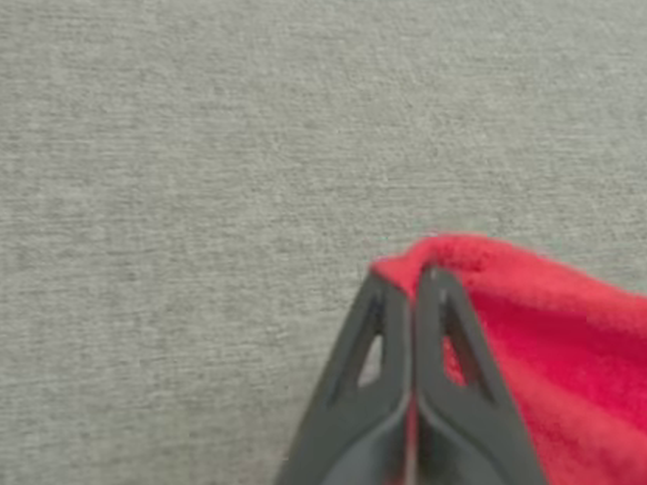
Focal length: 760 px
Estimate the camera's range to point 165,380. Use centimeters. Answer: ~15.9 centimeters.
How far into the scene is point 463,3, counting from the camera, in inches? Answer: ~10.1 inches.
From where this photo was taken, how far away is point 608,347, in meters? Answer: ~0.152 meters.
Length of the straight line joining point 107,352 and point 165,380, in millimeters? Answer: ~13 millimeters.
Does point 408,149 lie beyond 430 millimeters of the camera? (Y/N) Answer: N.
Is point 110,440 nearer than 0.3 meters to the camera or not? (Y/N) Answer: Y.
